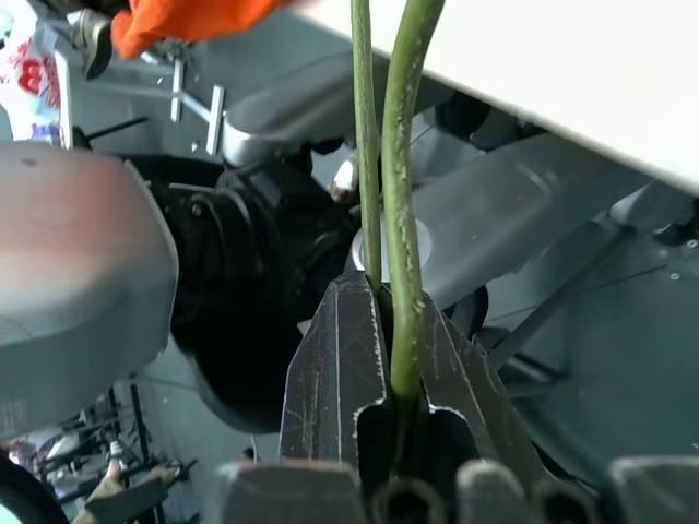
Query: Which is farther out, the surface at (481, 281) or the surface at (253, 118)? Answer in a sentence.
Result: My answer is the surface at (253, 118).
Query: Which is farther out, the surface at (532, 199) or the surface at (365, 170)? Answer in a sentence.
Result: My answer is the surface at (532, 199).
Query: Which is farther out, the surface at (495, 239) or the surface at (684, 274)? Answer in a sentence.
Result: My answer is the surface at (684, 274).
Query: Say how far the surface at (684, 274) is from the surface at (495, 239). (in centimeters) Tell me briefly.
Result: ~61.7cm
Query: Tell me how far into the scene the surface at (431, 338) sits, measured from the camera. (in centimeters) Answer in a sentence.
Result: I'd estimate 6.8cm.
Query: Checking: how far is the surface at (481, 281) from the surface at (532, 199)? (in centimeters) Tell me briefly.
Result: roughly 7.7cm
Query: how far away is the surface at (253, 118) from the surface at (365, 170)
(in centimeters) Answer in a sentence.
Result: I'd say 38.7cm.
